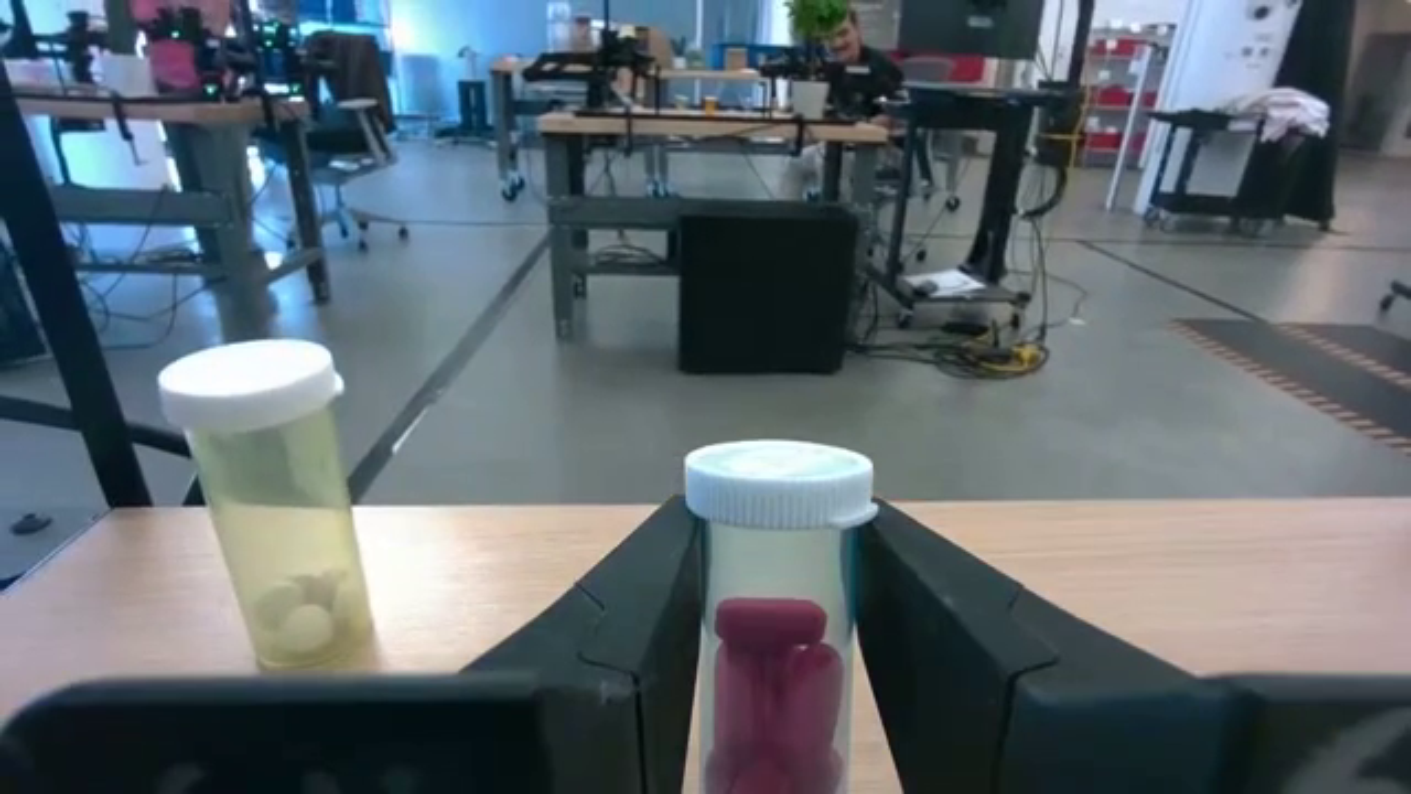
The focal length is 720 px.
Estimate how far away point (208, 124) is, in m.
2.32
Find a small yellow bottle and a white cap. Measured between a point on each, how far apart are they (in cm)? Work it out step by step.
Small yellow bottle: at (252, 389), depth: about 12.7 cm
White cap: at (761, 484), depth: about 9.4 cm
Difference across the image: about 9.0 cm
Depth difference = 12.7 - 9.4 = 3.3 cm
Total distance = sqrt(difference across the image^2 + depth difference^2) = sqrt(9.0^2 + 3.3^2) = 9.6 cm
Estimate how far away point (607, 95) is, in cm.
279.3
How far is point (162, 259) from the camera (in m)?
2.97
